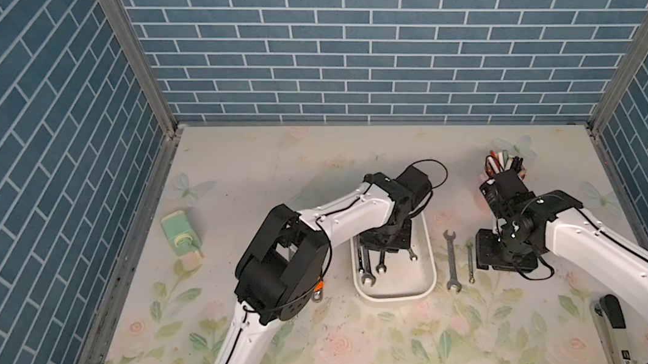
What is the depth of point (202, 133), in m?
1.230
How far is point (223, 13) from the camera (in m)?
1.008
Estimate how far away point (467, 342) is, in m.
0.864
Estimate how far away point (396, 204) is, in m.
0.734
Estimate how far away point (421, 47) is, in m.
1.074
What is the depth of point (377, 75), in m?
1.139
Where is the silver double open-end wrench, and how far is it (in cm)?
(453, 283), 93.3 cm
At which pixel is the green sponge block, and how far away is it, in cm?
(180, 234), 93.4 cm
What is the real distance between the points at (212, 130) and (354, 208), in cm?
72.3
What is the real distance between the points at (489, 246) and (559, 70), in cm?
58.1
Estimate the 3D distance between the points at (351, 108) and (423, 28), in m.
0.301
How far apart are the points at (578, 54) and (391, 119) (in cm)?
50.0
